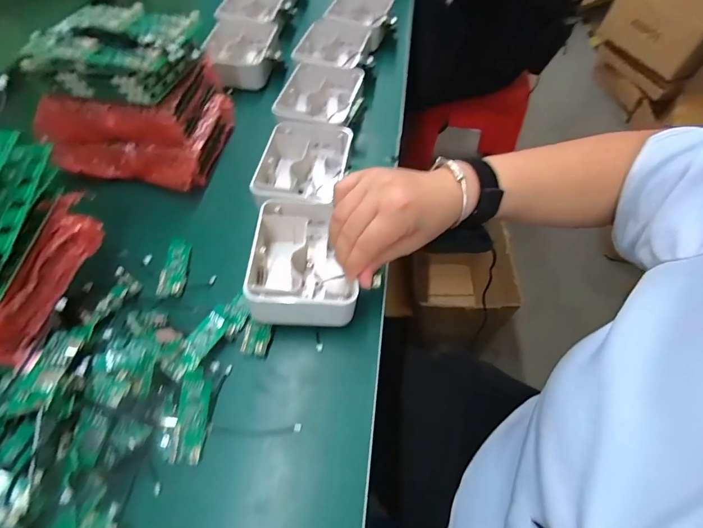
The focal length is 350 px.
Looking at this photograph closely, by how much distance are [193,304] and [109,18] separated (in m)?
0.335

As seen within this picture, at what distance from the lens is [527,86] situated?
0.914 m

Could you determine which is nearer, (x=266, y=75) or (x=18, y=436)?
(x=18, y=436)

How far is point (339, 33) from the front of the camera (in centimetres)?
58.8

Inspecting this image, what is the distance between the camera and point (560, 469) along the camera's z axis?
0.249 metres

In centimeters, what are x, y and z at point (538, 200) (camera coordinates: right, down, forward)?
(19.4, -6.6, 36.7)

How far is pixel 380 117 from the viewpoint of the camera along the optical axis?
0.667 meters

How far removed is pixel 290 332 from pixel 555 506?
0.243 m

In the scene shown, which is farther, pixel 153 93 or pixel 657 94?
pixel 657 94

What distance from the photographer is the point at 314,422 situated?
0.990 ft

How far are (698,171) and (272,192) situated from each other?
35.1cm

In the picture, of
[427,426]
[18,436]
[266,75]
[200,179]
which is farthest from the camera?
[266,75]

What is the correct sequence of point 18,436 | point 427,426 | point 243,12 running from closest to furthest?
point 18,436 < point 427,426 < point 243,12

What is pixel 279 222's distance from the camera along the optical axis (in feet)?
1.190

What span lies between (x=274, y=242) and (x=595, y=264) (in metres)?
1.043

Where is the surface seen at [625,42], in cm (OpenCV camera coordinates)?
(104.9, -84.9, 136.0)

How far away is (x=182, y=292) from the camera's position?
358mm

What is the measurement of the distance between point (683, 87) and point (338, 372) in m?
1.816

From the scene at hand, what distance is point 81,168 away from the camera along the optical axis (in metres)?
0.418

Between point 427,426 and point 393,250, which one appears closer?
point 393,250

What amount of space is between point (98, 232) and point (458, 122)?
1.324 metres

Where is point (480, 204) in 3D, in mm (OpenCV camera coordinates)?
(119, -55, 327)

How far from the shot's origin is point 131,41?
381 millimetres
